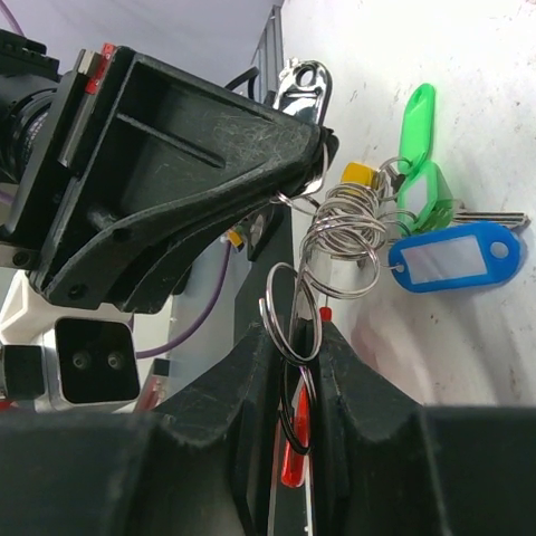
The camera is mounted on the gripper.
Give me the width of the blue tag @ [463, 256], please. around 22 millimetres
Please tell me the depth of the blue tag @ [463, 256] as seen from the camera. around 164 millimetres
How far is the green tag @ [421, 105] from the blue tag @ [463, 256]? around 101 millimetres
